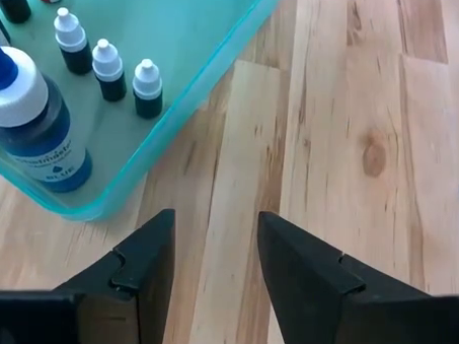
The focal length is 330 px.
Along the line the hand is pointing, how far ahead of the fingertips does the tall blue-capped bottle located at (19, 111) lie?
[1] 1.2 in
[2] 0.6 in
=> 1
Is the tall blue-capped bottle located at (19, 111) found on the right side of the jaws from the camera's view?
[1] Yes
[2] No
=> 2
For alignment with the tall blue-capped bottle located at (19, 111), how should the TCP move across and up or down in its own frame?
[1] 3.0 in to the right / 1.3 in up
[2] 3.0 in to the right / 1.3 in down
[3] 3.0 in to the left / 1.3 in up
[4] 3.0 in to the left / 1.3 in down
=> 3
